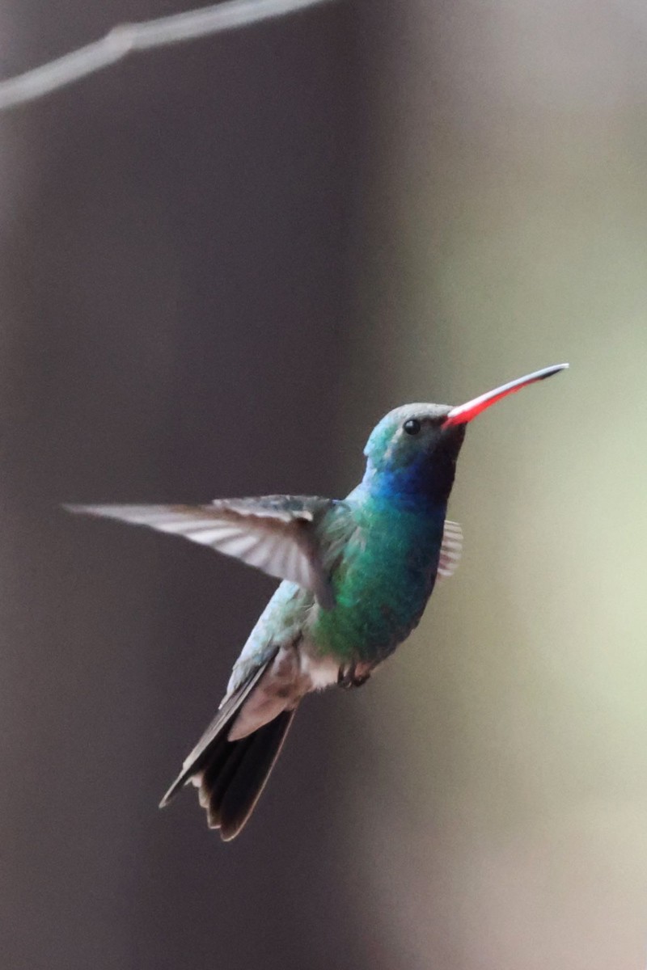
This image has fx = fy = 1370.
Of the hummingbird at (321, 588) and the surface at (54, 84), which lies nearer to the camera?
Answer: The hummingbird at (321, 588), I think.
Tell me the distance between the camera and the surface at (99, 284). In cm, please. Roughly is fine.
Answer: 26 cm, roughly.
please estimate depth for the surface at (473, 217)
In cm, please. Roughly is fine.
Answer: Estimated at 27 cm.
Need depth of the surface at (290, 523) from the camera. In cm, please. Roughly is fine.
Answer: I'd say 20 cm.
